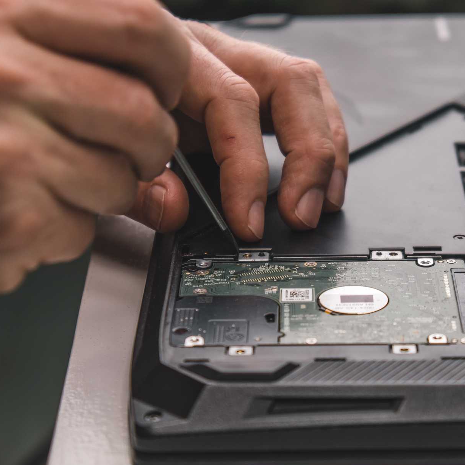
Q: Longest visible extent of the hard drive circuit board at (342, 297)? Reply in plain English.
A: I'd guess 9.5 centimetres.
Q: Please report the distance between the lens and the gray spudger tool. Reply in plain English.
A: I'd estimate 40.9 centimetres.
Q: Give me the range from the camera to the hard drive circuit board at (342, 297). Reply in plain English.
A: I'd estimate 39.5 centimetres.
